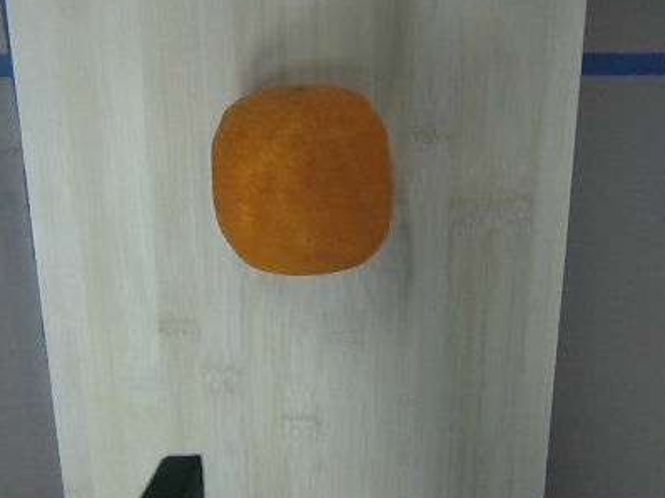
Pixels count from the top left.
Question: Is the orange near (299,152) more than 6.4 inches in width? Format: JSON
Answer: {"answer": false}

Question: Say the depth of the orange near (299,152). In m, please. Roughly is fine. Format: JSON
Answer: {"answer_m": 0.27}

